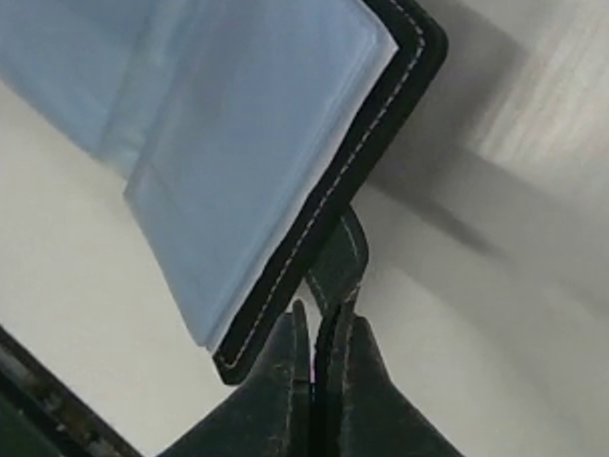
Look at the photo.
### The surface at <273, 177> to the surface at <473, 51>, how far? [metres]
0.052 m

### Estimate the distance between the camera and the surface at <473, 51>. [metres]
0.172 m

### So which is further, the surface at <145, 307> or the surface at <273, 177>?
The surface at <145, 307>

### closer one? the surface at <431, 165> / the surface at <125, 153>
The surface at <431, 165>

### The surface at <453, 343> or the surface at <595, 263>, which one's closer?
The surface at <595, 263>

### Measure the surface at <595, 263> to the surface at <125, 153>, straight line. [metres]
0.132 m

